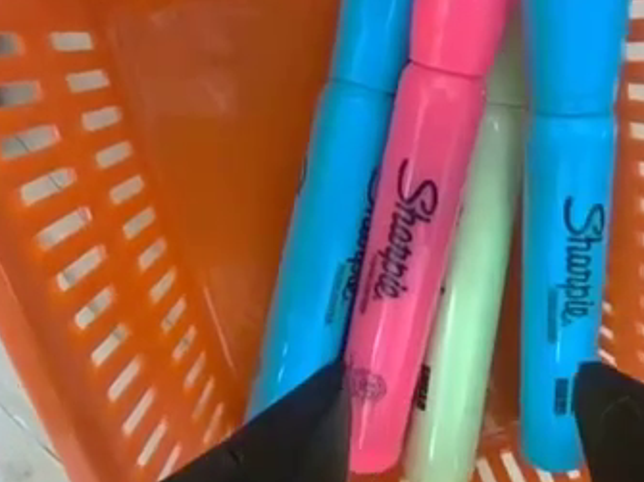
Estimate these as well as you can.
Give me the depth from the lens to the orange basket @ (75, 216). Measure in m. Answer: approximately 0.111 meters
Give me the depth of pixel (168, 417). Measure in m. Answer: approximately 0.126 meters
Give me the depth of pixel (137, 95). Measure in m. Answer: approximately 0.138 meters
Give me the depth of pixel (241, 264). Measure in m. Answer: approximately 0.150 meters
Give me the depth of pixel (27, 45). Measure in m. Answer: approximately 0.106 meters
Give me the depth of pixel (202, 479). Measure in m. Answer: approximately 0.068 meters
